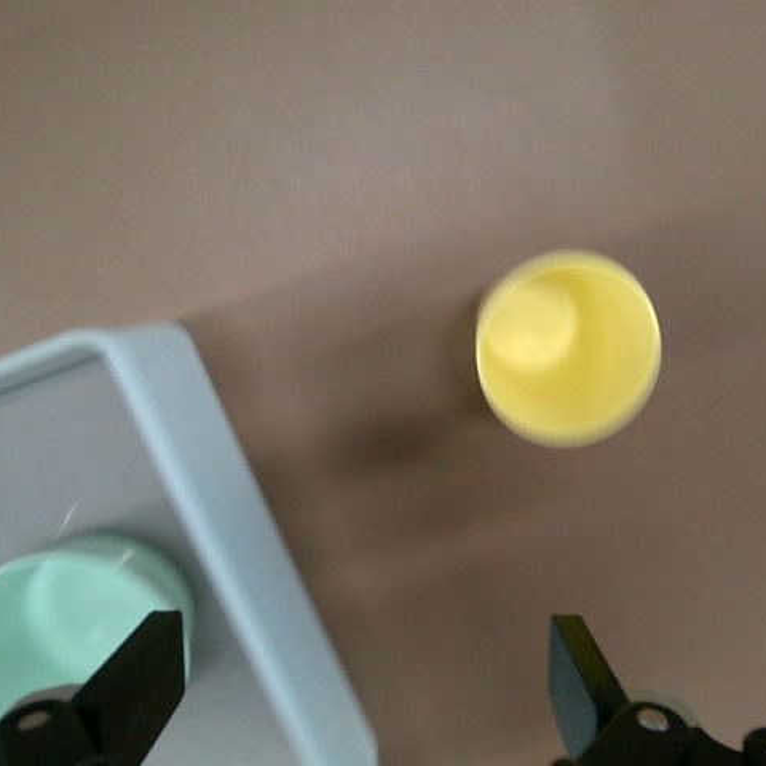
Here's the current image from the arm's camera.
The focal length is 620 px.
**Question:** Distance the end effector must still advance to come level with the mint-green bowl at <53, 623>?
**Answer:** about 7.8in

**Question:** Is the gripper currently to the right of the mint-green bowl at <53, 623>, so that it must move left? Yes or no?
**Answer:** yes

